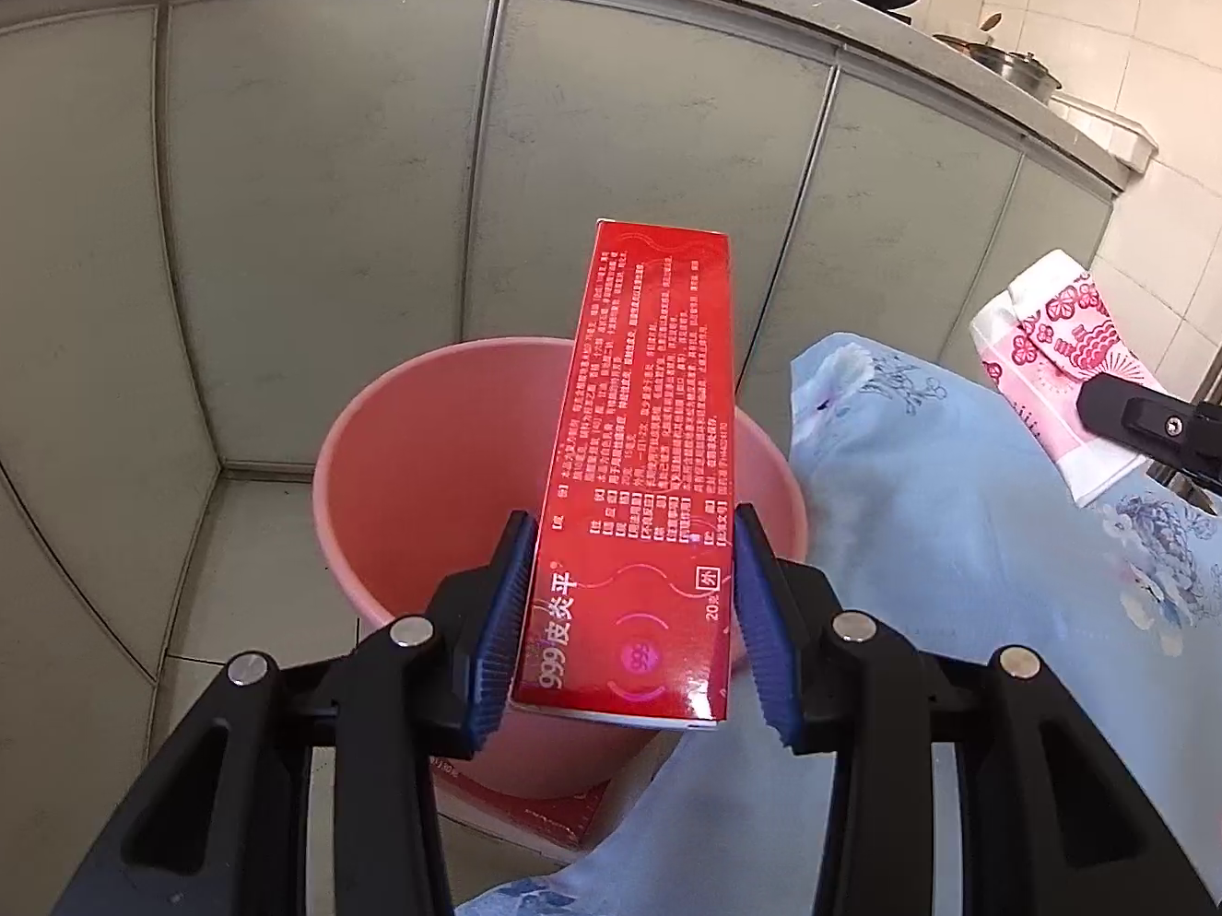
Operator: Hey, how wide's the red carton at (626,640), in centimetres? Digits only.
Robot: 4
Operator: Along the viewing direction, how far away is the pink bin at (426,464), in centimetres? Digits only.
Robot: 31
